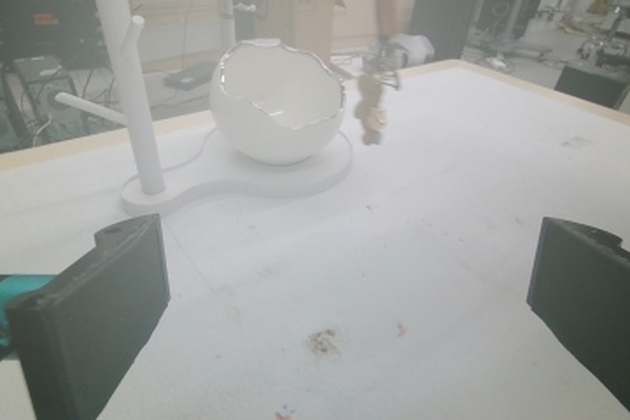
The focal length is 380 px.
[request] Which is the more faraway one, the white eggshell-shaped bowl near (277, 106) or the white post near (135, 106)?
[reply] The white eggshell-shaped bowl
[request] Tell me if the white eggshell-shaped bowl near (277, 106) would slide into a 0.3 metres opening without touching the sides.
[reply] Yep
